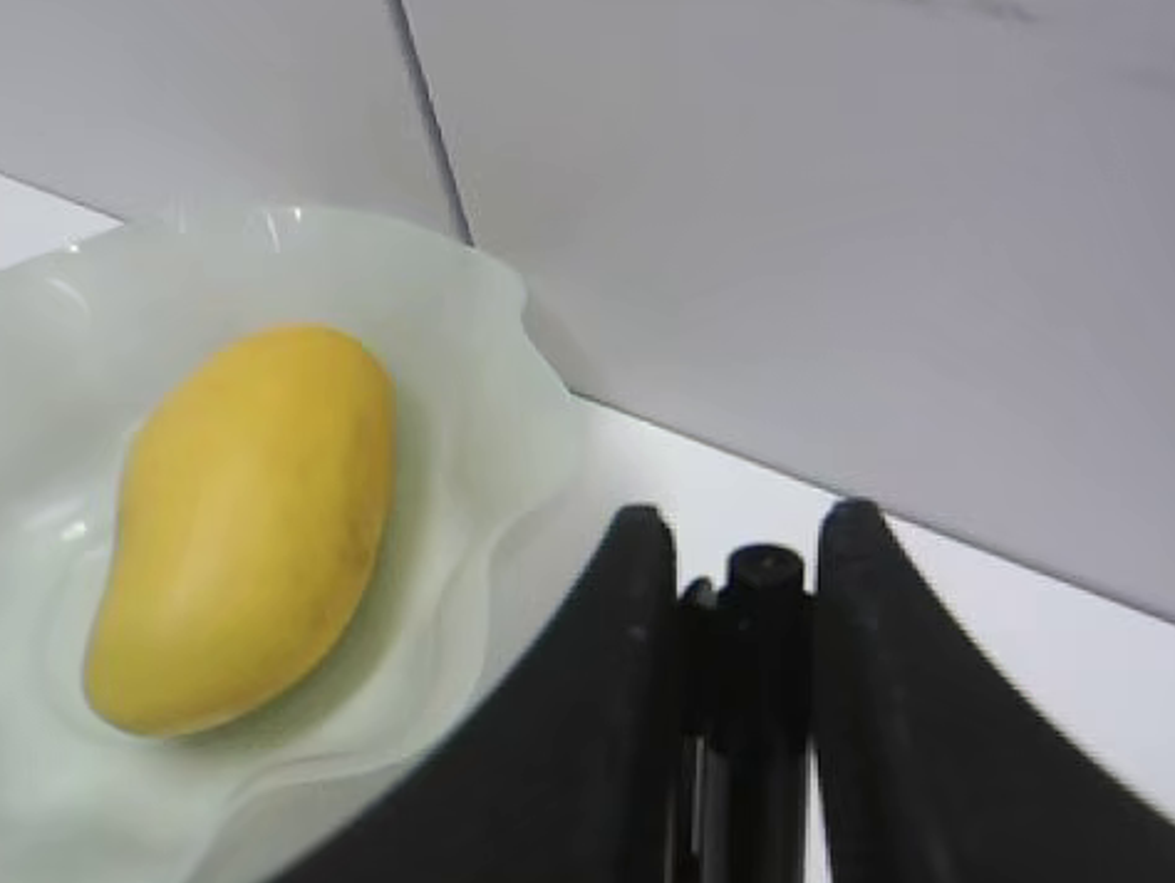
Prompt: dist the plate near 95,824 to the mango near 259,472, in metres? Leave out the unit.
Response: 0.088

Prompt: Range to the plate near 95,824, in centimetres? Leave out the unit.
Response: 28.7

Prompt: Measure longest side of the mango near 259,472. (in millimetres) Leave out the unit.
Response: 110

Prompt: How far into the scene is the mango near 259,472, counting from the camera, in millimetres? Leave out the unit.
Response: 305

